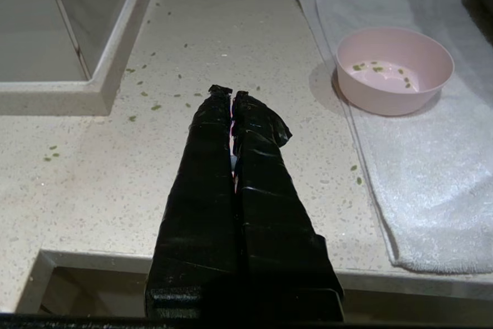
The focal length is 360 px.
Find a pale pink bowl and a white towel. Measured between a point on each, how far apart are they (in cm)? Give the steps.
Pale pink bowl: pixel (396, 65), depth ≈ 45.4 cm
White towel: pixel (455, 157), depth ≈ 36.1 cm
Gap in the image plane ≈ 11.0 cm
Depth gap = 45.4 - 36.1 = 9.3 cm
Straight-line distance = √(gap in the image plane² + depth gap²) = √(11.0² + 9.3²) = 14.4 cm
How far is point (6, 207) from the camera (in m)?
0.373
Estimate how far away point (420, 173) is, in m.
0.353
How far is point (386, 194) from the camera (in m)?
0.343
